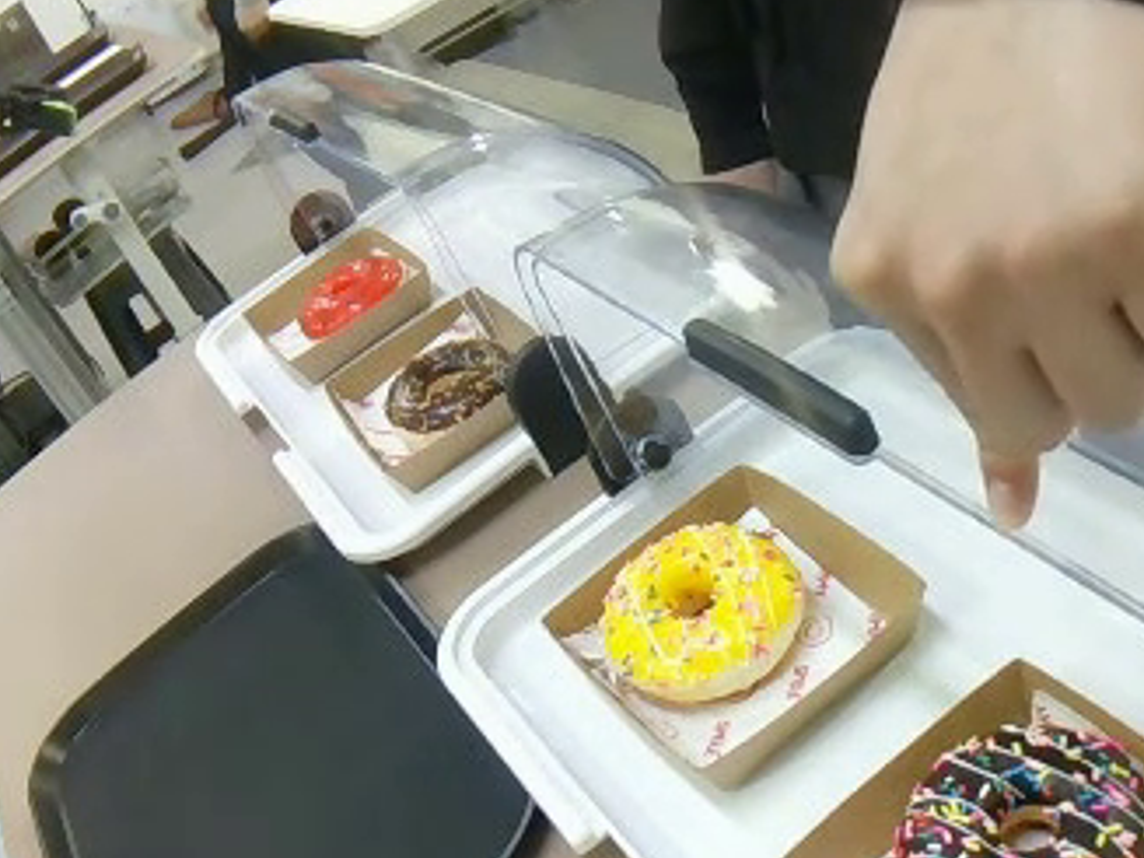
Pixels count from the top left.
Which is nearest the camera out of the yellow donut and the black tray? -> The yellow donut
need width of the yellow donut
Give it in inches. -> ~3.5 in
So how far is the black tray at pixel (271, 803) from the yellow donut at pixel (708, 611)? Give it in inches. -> ~11.2 in
